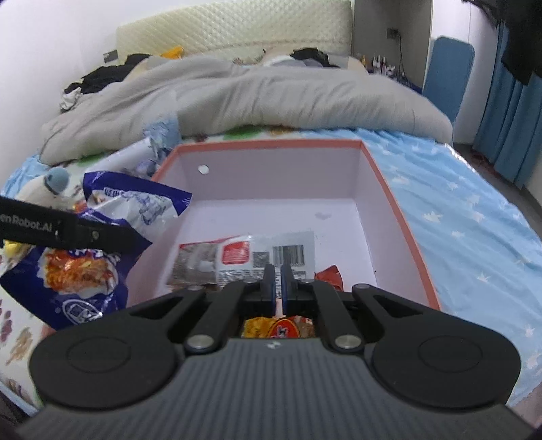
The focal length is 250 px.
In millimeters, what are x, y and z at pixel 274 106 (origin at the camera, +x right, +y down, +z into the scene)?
(-2, -272, 631)

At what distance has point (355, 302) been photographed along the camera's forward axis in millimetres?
83

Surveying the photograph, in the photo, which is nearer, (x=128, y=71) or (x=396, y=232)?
(x=396, y=232)

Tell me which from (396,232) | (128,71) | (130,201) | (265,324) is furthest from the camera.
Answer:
(128,71)

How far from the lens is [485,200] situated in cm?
41.3

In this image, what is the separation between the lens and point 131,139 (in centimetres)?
61.7

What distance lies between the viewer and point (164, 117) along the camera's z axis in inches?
23.43

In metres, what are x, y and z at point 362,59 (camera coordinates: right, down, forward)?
(0.651, -1.115, 1.545)

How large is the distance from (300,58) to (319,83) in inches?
27.14

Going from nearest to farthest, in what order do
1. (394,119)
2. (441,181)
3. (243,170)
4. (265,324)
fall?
(265,324) < (243,170) < (441,181) < (394,119)

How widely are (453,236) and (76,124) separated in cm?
104.7

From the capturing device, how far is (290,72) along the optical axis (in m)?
0.742

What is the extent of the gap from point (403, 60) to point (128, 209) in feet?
6.652

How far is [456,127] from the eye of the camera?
1563mm

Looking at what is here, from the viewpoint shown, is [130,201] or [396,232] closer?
[130,201]

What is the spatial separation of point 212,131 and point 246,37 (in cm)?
127.1

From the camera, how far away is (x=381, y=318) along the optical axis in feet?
0.208

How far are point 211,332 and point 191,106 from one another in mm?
662

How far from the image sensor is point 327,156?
39.1 centimetres

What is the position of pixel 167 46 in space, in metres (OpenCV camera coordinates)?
(-0.780, -1.186, 1.429)

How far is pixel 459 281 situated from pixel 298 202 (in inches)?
11.82

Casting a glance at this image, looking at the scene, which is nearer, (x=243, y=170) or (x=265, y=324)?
(x=265, y=324)

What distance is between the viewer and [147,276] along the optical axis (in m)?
0.288
